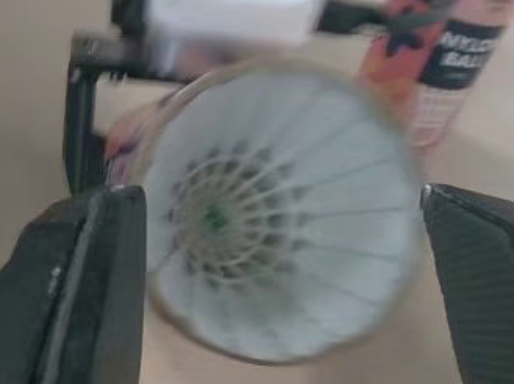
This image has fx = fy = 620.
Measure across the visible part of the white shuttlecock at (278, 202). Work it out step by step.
Actual size ≈ 7.4 cm
Edge pixels: (254, 63), (305, 357)
Size in pixels = √((305 - 254)² + (357 - 63)²) = 298 px
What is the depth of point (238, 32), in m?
0.18
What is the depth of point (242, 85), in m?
0.15
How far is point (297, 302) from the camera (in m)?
0.17
